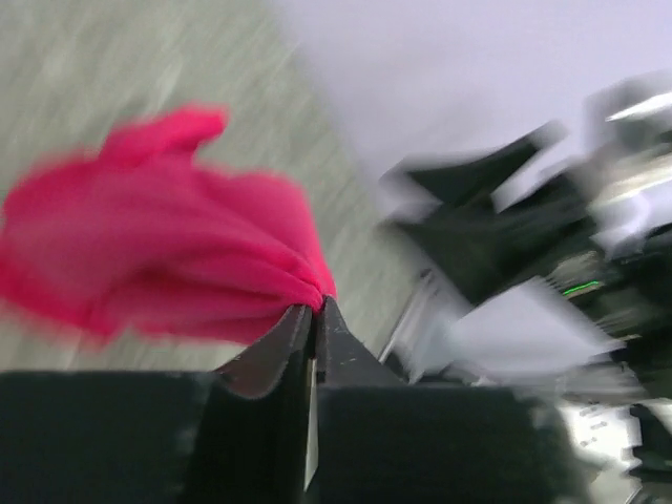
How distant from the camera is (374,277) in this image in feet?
2.314

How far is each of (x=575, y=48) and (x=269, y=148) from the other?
1.389 ft

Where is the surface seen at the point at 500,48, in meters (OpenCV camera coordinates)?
(0.231, -0.286, 0.566)

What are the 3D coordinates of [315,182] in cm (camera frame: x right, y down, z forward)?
(-2.9, -11.1, 63.2)

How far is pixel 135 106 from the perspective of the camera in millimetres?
432

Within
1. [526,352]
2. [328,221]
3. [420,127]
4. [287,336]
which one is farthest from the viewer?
[526,352]

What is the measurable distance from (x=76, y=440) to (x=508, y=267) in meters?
0.252

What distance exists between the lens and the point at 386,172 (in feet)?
2.485

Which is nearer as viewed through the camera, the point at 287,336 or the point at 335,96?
the point at 287,336

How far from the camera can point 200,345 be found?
1.447 ft

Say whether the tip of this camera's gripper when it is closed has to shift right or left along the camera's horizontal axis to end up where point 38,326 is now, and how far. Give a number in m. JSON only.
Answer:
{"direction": "left", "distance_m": 0.239}

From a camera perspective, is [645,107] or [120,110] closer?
[645,107]

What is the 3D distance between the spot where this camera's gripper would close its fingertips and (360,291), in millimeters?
524

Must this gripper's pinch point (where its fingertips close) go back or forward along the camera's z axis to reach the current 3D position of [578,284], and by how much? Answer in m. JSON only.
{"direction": "forward", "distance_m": 0.131}

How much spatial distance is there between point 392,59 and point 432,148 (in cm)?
15.6

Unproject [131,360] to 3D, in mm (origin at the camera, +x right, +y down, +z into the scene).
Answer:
(-192, 100, 386)

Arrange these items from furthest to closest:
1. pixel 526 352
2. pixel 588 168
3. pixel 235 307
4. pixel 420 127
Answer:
1. pixel 526 352
2. pixel 420 127
3. pixel 588 168
4. pixel 235 307

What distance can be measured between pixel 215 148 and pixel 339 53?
30.6cm

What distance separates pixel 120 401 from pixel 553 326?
2.873 feet

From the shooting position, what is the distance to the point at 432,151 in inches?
27.38

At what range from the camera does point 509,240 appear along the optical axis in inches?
9.50

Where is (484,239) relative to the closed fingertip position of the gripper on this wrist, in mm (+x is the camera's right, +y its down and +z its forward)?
(95, -26, 95)

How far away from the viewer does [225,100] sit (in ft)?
1.722

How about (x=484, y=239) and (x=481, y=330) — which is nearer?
(x=484, y=239)

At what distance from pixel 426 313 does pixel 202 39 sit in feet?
1.979

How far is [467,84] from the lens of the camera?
61.1 cm

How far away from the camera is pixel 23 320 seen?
0.329m
